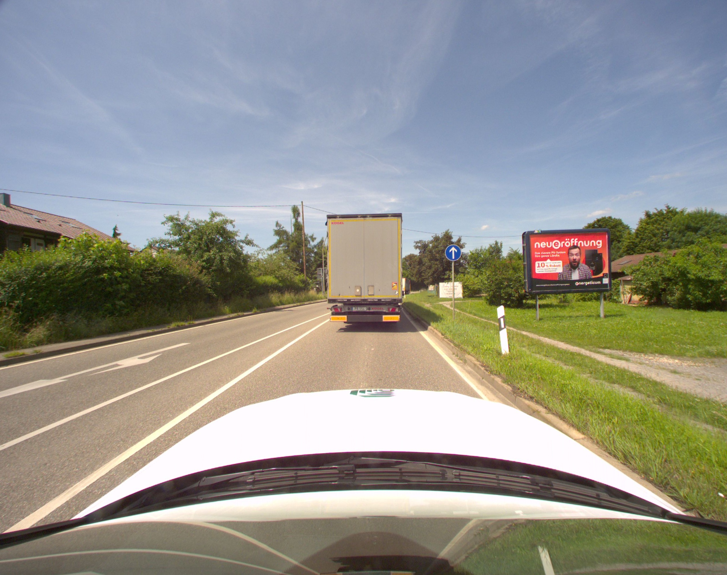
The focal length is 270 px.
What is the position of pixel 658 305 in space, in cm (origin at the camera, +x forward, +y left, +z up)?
(1663, -1776, -121)

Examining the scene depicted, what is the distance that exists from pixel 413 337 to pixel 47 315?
10951 millimetres

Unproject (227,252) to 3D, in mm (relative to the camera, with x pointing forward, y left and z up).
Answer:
(16104, 8353, 1936)

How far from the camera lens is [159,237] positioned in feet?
53.3

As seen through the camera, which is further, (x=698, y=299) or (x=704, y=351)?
(x=698, y=299)

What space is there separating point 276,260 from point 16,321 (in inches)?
788

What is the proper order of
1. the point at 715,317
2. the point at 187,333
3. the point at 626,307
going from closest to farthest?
1. the point at 187,333
2. the point at 715,317
3. the point at 626,307

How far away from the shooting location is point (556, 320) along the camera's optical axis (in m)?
11.9

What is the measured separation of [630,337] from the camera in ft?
27.8

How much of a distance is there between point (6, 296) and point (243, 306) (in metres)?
10.5

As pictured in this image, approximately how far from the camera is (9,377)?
4879 millimetres

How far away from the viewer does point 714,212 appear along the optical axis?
1335 inches

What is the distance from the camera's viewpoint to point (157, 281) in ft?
37.0

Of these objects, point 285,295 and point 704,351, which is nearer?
point 704,351

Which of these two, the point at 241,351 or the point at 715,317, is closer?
the point at 241,351

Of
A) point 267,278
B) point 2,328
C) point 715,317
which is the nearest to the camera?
point 2,328

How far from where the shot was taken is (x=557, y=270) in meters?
12.3

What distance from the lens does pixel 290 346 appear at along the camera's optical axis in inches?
282

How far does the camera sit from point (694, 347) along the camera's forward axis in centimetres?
737

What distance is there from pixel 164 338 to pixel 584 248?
1692cm

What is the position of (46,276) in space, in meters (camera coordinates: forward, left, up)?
(7.81, 9.24, 0.27)

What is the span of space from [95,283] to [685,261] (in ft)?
83.0

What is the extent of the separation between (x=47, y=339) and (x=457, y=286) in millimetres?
29530
